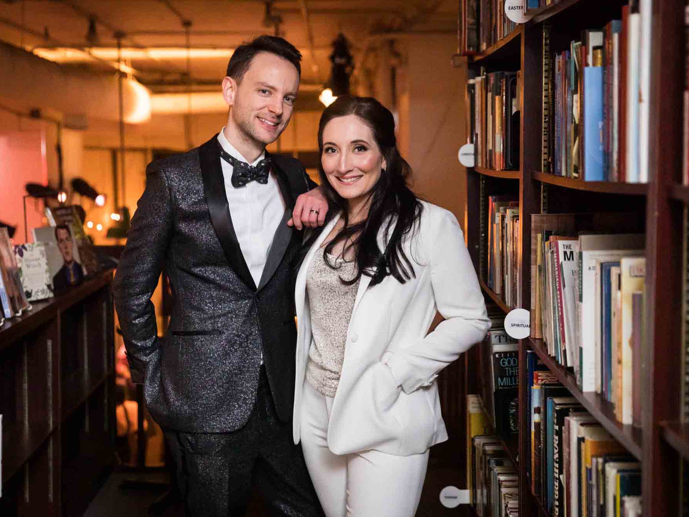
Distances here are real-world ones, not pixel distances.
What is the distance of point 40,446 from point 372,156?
1.88 m

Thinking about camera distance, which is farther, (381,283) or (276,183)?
(276,183)

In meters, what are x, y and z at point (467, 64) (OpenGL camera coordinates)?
(0.46, 0.73, -3.08)

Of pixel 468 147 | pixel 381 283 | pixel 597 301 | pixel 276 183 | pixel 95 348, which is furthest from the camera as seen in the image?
pixel 95 348

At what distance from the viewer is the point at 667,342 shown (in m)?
1.22

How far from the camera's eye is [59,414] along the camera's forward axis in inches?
130

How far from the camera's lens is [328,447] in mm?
2142

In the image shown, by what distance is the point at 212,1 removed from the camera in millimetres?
6189

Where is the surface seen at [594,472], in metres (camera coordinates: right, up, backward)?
(0.50, -0.43, -1.64)

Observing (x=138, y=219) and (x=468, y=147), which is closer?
(x=138, y=219)

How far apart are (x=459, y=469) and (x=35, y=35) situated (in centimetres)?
410

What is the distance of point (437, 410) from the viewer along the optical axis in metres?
2.14

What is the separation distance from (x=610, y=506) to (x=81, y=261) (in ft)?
9.90

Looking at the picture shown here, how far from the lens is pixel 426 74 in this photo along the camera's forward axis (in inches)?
285

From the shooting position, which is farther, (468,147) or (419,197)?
(468,147)

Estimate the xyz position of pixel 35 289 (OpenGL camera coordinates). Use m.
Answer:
(-1.24, -0.12, -3.25)

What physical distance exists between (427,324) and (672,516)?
938 millimetres

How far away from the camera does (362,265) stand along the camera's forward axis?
205 cm

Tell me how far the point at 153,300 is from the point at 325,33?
8.70 ft

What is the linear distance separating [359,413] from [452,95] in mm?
5611

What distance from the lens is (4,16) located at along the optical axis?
5240 millimetres

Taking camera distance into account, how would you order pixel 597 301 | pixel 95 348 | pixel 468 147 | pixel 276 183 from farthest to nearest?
pixel 95 348 → pixel 468 147 → pixel 276 183 → pixel 597 301

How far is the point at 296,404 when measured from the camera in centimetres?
217
